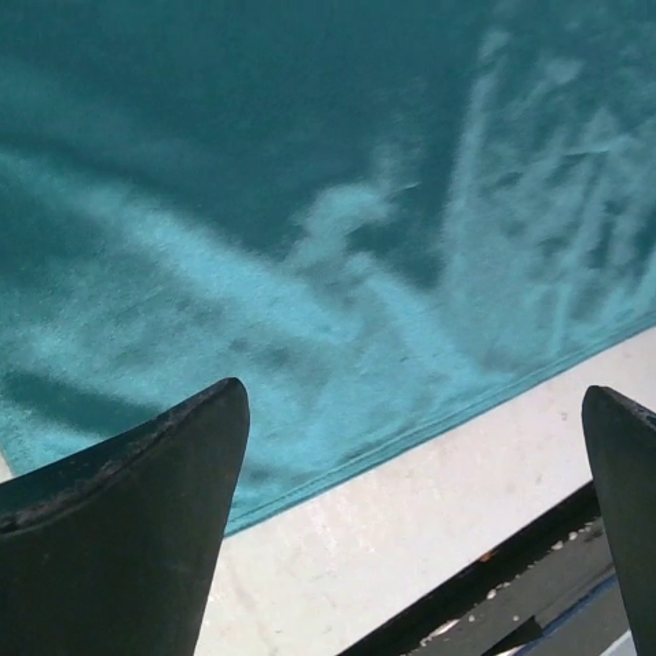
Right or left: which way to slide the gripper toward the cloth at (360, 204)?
left
